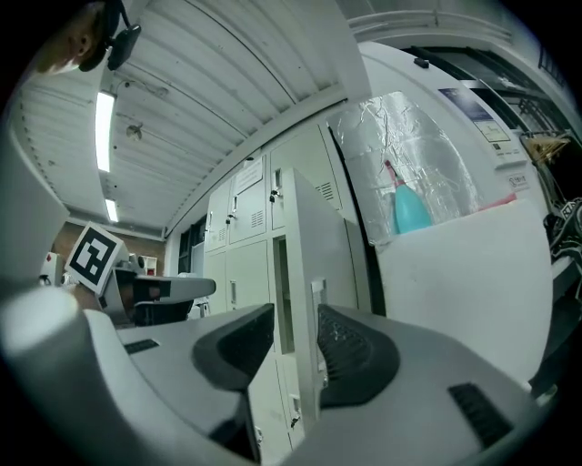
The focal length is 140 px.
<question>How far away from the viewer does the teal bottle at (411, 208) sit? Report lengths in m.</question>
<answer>Roughly 0.266 m from the viewpoint.</answer>
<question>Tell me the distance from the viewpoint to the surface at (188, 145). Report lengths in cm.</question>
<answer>The surface at (188, 145) sits about 140.3 cm away.</answer>
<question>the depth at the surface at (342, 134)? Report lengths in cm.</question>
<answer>Estimated at 51.3 cm.</answer>
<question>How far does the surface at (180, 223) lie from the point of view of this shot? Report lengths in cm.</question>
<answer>Close to 287.3 cm.</answer>
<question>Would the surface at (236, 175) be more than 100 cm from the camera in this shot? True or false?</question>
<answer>false</answer>
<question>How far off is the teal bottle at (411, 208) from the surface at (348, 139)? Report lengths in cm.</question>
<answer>Around 41.0 cm, point to point.</answer>
